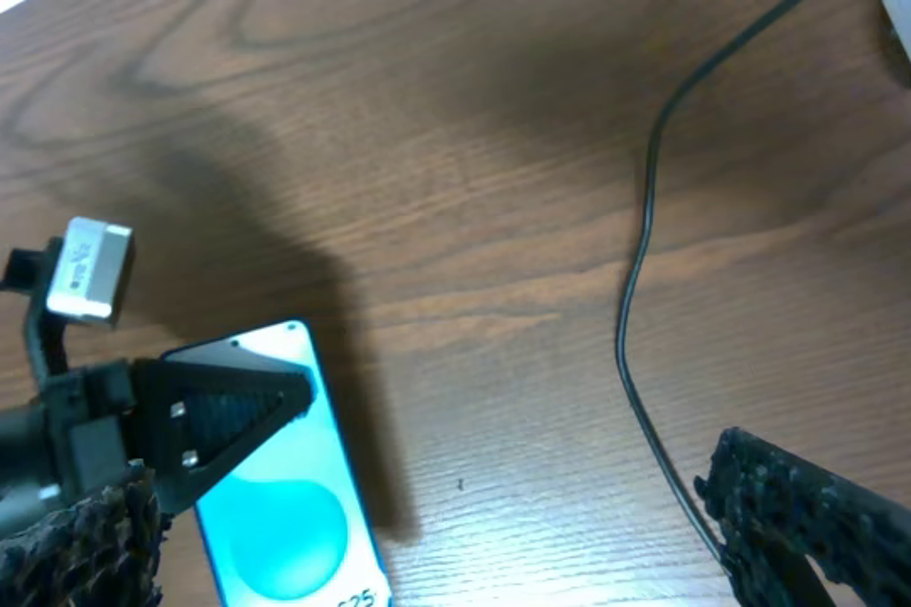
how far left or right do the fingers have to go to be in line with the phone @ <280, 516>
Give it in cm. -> left by 6.5
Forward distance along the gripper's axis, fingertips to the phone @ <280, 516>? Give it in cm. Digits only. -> 12.5
